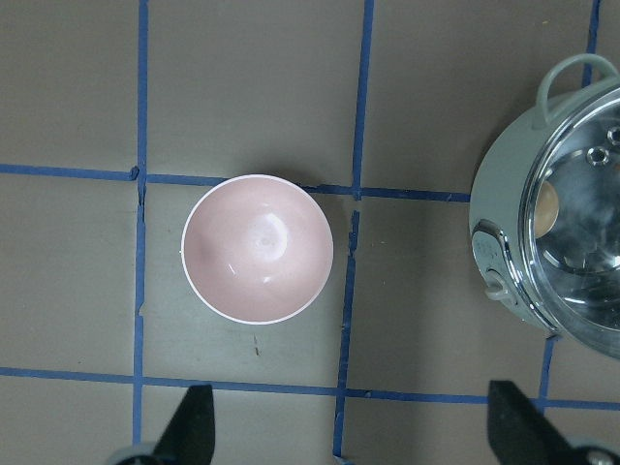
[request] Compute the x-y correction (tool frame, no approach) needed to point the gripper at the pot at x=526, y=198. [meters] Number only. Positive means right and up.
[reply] 0.166, 0.065
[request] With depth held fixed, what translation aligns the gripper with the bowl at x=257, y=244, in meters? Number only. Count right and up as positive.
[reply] -0.075, 0.009
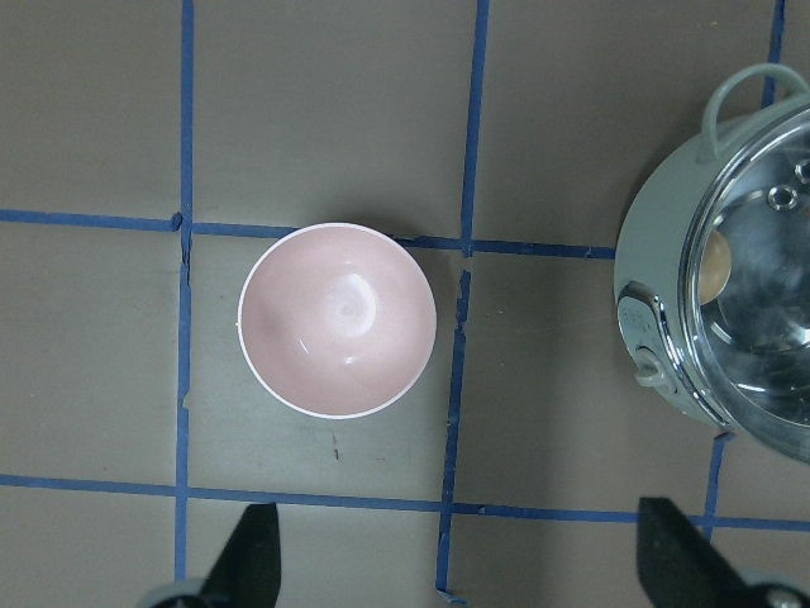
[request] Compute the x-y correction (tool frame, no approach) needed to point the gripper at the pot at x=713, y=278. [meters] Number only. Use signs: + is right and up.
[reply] 0.211, 0.049
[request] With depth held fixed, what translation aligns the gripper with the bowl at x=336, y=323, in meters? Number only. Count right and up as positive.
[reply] -0.075, 0.006
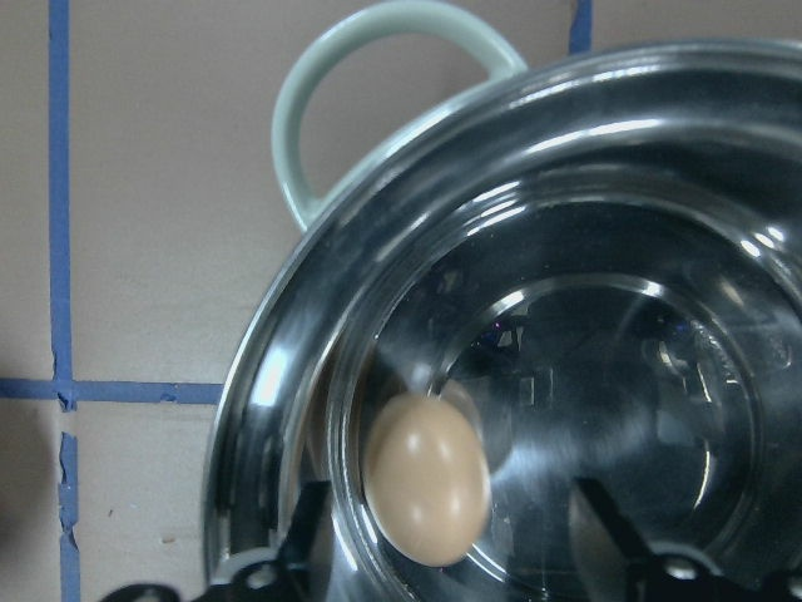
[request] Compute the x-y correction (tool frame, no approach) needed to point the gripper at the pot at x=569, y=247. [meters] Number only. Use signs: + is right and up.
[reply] 0.048, 0.072
